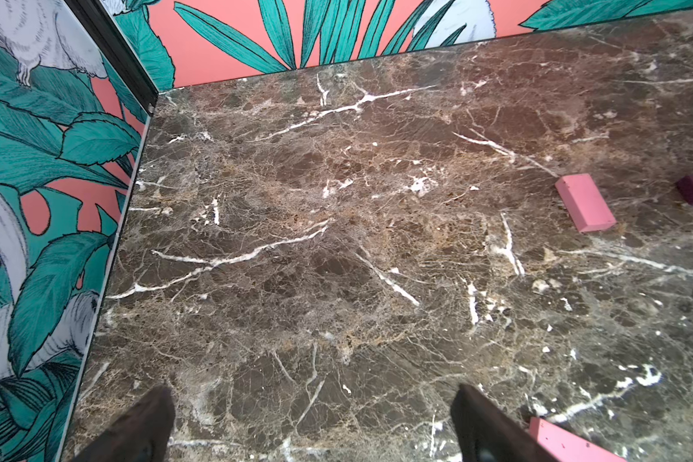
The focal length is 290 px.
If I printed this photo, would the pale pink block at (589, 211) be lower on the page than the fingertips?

no

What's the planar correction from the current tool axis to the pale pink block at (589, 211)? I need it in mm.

right by 297, down by 28

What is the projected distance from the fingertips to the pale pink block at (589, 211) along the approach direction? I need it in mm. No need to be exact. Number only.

223

